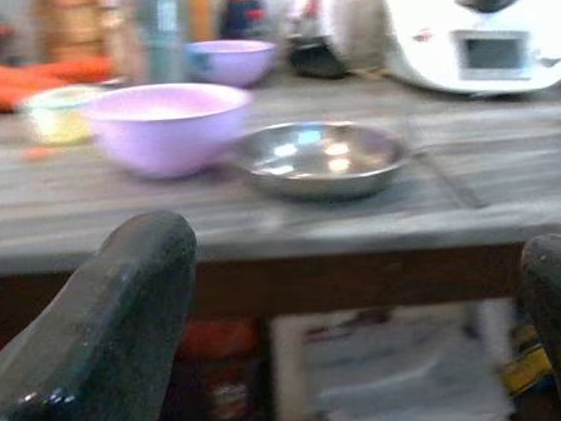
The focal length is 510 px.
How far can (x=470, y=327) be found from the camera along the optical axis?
97.0 centimetres

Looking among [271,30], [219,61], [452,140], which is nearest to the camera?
[452,140]

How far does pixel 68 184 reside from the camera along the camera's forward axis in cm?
46.4

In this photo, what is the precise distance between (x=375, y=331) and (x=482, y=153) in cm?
52.4

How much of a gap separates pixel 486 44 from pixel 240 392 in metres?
0.812

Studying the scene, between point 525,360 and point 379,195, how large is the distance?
29.04 inches

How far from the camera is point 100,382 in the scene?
0.063 metres

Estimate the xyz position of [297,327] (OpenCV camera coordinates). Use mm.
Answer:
(35, 224, 968)

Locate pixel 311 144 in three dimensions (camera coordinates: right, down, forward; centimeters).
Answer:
(3.2, -6.5, 50.3)

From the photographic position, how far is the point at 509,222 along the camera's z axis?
0.374 meters

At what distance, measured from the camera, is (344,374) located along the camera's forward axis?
86.5 centimetres

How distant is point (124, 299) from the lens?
7.0 cm

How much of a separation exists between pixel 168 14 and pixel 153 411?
25.27 inches

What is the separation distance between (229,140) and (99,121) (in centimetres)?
10.7

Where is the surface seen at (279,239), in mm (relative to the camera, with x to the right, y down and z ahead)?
(0, 21, 367)

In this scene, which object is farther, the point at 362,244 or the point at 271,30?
the point at 271,30

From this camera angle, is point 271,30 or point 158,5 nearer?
point 158,5

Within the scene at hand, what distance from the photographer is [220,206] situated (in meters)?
0.412

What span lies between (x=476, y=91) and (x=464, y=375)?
1.588 ft

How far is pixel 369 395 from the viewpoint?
83.3cm

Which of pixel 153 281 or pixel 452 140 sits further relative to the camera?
pixel 452 140

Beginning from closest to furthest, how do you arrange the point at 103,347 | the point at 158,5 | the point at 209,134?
the point at 103,347 < the point at 209,134 < the point at 158,5

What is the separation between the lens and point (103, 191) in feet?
1.468
